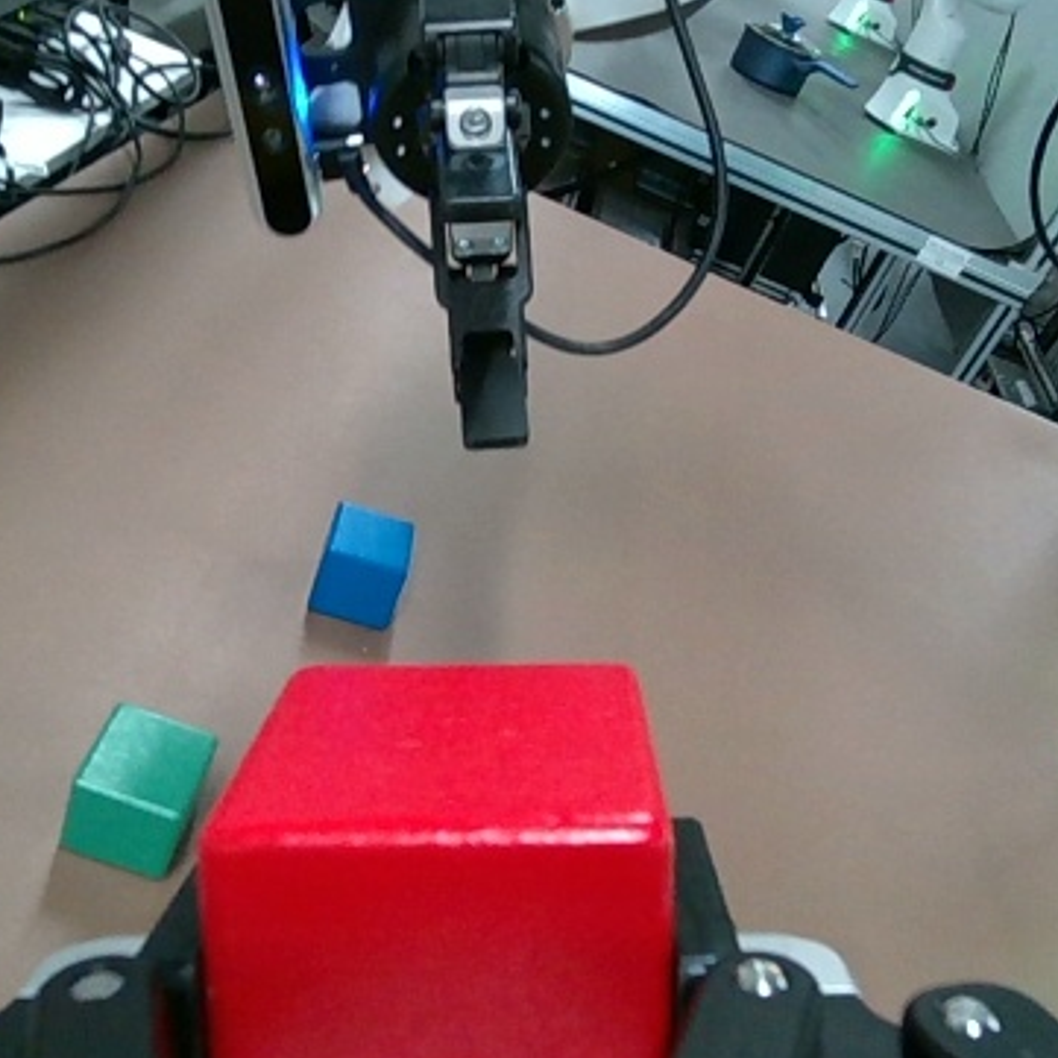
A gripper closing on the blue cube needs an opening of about 5.0 centimetres.
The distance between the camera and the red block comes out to 11.2 centimetres.
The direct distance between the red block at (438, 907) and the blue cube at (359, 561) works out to 56.1 centimetres.
